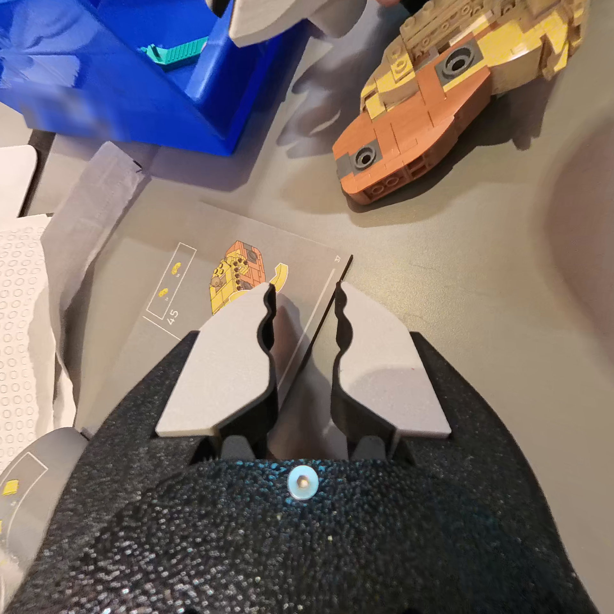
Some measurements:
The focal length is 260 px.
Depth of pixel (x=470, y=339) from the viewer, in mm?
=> I'd say 124 mm.
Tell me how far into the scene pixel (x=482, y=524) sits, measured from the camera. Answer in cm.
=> About 4.4 cm from the camera.
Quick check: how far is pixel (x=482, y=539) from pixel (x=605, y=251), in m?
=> Roughly 0.140 m in a straight line.
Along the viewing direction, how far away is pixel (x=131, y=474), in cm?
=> Around 5.3 cm.
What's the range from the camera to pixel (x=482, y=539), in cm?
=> 4.2 cm, roughly.
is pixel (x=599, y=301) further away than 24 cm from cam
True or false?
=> false
